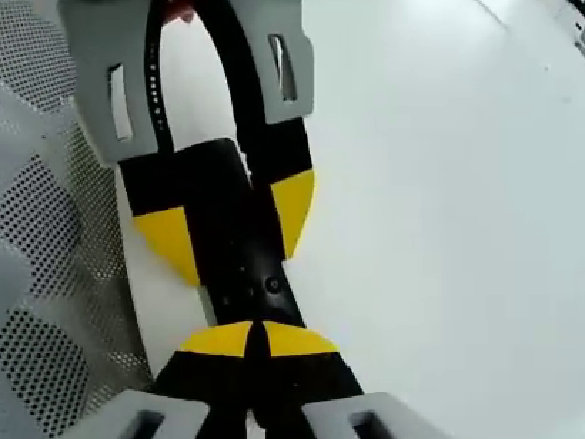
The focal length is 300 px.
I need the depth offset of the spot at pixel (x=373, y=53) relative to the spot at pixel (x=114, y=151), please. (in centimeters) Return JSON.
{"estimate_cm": 13.9}
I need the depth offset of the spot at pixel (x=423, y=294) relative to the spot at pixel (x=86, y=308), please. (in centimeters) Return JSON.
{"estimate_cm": 3.2}
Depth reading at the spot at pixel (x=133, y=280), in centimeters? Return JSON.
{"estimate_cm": 13.9}
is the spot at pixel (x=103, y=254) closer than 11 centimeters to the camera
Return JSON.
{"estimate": false}
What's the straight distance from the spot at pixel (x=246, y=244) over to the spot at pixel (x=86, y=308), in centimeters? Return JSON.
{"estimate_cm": 9.6}
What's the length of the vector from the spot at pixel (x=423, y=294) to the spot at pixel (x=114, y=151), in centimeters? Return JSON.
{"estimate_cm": 16.9}
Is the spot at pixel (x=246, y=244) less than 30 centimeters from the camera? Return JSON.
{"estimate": true}
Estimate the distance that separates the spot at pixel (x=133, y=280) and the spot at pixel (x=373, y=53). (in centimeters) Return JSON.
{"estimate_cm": 25.0}
